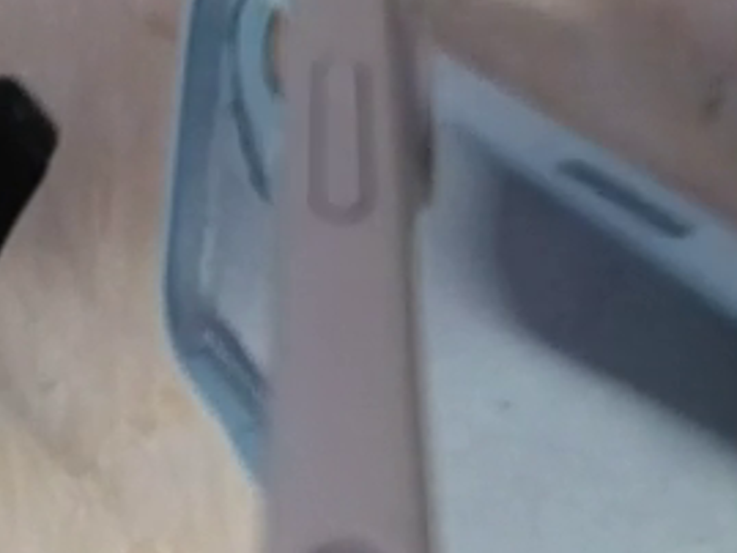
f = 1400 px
For the surface at 557,236 versus the surface at 138,485, closer to the camera is the surface at 557,236.
Looking through the camera, the surface at 478,291 is about 18.1 cm away.
The surface at 727,327 lies at a distance from the surface at 138,485 of about 17.0 cm.
The surface at 661,242 appears at a camera distance of 14.9 cm.
As far as I can tell, the surface at 656,132 is 15.1 cm from the camera.
The depth at the surface at 727,327 is 14.5 cm.
